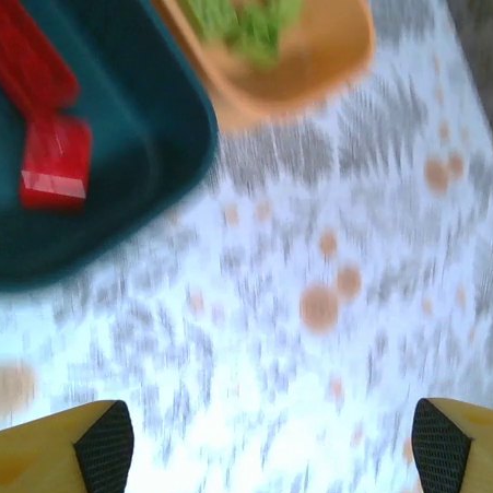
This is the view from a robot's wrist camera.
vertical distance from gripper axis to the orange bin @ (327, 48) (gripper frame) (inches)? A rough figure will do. 3 up
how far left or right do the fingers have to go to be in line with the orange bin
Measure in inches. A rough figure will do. 2 to the right
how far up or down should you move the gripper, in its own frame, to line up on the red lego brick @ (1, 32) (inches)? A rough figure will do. 3 up
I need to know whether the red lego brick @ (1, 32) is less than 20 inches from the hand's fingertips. yep
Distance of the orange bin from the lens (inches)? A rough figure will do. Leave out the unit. 14
